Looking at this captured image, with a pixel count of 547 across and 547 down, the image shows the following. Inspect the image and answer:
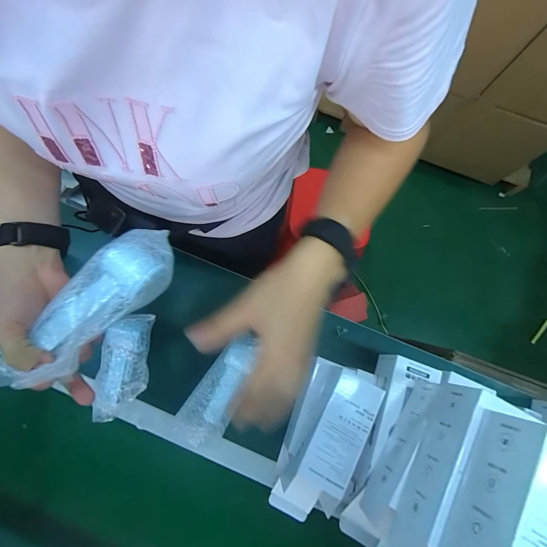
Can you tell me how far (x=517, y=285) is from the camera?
1450mm

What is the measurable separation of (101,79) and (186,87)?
5.8 cm

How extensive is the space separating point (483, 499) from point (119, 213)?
1.730ft

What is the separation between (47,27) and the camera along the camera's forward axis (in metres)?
0.160

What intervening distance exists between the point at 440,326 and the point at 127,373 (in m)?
1.324

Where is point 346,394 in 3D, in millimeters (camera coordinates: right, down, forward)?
(107, 181, 459)

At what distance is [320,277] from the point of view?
0.906 feet

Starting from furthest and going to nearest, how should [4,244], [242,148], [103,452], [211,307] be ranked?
[103,452], [211,307], [4,244], [242,148]

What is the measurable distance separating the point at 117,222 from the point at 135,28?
32.1 cm

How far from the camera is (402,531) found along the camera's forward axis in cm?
34.1

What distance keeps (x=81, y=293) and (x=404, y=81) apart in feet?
1.046

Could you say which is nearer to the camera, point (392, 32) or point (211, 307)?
point (392, 32)

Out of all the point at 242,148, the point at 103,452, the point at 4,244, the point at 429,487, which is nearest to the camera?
the point at 242,148

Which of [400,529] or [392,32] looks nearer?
[392,32]

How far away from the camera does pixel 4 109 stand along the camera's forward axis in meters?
0.198

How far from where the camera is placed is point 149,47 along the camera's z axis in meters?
0.164

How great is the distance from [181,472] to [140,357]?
65.9 centimetres

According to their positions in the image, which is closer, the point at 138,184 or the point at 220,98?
the point at 220,98

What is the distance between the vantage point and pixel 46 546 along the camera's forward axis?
24.26 inches

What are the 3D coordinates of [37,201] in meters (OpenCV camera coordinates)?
(-0.263, -0.080, 0.311)

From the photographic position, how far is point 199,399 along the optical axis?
0.499 meters

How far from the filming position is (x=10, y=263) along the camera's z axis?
0.283 metres

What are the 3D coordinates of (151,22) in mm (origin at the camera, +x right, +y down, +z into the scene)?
(-66, -135, 154)
